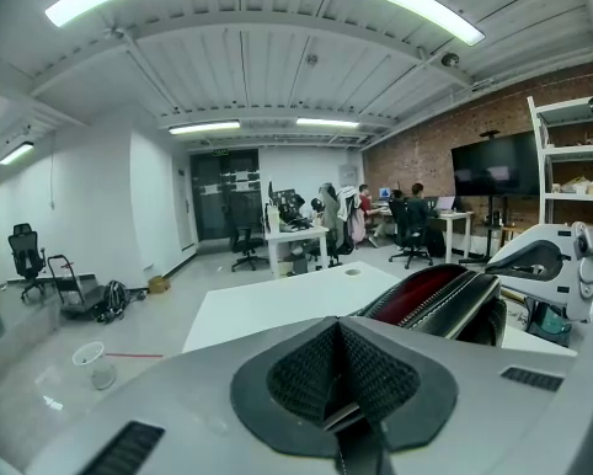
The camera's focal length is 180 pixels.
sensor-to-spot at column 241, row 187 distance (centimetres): 481
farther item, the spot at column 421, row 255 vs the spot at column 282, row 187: spot at column 282, row 187
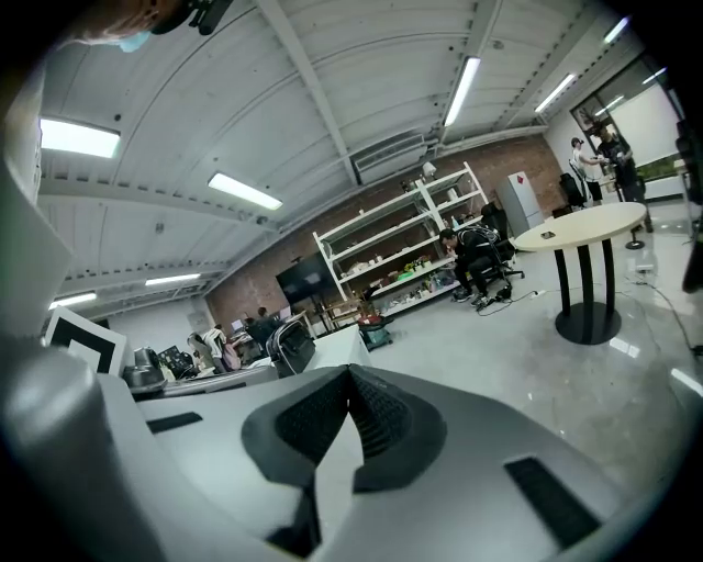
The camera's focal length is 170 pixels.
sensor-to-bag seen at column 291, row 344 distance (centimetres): 57
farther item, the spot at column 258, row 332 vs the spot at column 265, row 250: spot at column 265, row 250
